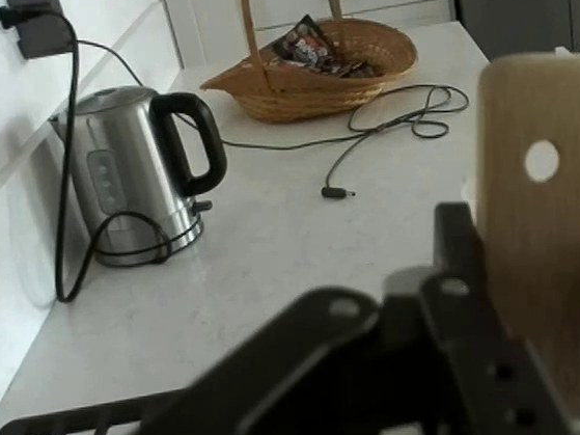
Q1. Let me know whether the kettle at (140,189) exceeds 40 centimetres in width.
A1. No.

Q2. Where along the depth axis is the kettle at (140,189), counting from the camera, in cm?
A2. Around 87.5 centimetres.

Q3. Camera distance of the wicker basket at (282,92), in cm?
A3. Looks like 121.3 centimetres.

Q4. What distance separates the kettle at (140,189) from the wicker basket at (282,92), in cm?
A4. Roughly 38.6 centimetres.

